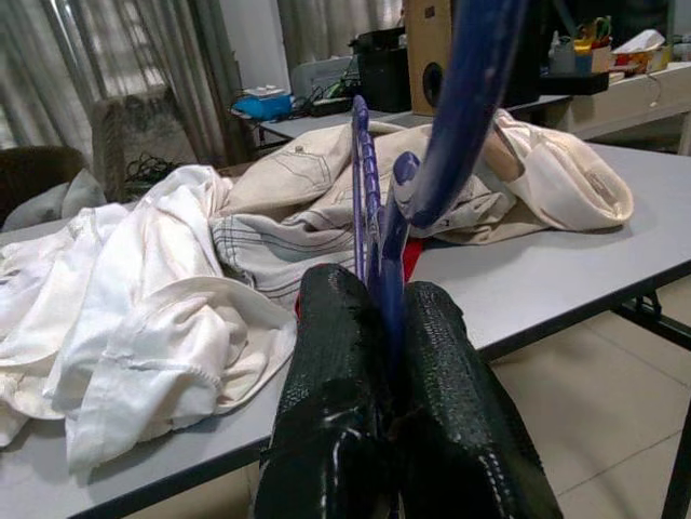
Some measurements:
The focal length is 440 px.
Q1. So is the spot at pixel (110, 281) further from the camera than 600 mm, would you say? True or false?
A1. False

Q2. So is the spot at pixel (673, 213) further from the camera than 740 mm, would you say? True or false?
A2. False

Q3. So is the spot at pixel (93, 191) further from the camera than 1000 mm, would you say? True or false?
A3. True

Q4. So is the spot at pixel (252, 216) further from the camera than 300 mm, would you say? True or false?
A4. True

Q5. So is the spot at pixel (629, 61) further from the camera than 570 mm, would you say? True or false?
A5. True

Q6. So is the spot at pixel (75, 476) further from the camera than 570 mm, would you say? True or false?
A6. False

